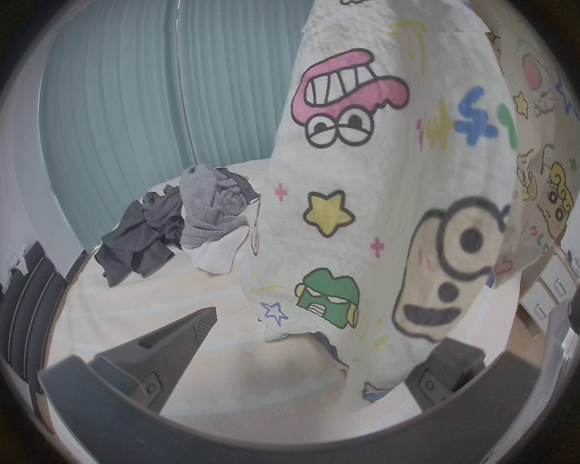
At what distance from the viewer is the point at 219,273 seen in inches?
9.90

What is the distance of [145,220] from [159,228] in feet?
0.15

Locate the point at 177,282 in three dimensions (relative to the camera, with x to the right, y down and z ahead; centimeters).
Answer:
(-20.4, 9.2, 24.1)

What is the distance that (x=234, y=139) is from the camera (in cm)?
120.1

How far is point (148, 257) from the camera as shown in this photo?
10.26 inches

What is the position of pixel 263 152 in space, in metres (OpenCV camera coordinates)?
(-0.238, -0.750, 1.363)

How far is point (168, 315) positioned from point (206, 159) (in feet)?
4.48

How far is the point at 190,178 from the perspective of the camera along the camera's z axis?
1.012 ft

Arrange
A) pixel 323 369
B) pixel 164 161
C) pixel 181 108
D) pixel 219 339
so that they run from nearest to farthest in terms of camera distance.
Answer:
pixel 323 369, pixel 219 339, pixel 181 108, pixel 164 161

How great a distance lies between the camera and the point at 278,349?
0.512 ft

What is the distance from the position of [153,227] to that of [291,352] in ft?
1.26

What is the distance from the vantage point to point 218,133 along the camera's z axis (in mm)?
1121

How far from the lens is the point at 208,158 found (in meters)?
1.20

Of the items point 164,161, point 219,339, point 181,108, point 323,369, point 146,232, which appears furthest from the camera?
point 164,161

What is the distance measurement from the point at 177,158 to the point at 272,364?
1504mm

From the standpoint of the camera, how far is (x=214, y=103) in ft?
3.18

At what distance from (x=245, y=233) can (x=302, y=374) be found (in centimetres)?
27.2

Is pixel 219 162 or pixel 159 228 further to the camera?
pixel 219 162

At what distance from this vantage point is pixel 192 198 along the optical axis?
0.889ft

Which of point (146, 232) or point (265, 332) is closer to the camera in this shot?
point (265, 332)

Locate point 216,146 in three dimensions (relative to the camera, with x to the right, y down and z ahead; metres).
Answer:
(-0.620, -0.739, 1.170)

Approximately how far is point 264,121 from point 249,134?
18.2cm

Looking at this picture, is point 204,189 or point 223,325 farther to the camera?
point 204,189
